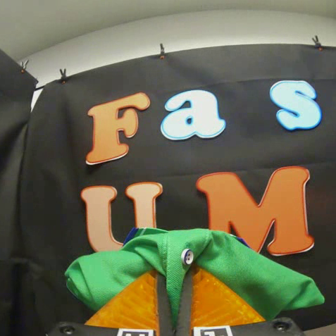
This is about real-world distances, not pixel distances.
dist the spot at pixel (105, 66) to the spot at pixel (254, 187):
105.4 cm
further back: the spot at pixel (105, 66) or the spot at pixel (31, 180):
The spot at pixel (105, 66)
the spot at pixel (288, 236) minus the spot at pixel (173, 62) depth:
-39.9 cm
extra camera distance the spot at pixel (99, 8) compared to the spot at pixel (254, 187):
108.0 cm
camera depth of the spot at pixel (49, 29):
187.5 cm
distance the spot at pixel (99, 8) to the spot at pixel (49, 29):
66.9 cm
